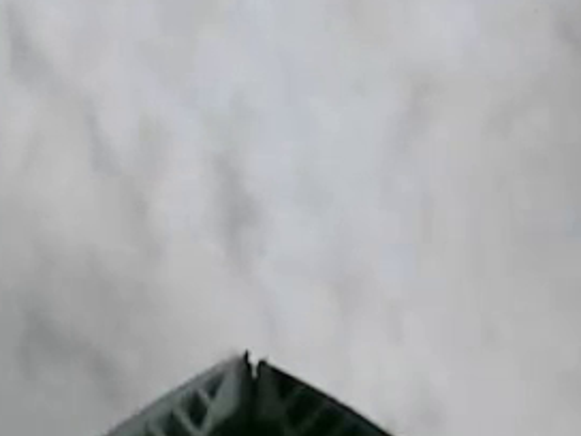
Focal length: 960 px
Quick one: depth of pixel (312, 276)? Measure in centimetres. 17 cm
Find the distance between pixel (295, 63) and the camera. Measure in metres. 0.18 m
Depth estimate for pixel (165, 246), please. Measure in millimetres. 180 mm
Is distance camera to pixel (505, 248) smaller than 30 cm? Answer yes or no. yes
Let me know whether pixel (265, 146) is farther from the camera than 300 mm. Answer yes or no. no
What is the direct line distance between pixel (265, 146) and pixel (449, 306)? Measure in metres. 0.04 m
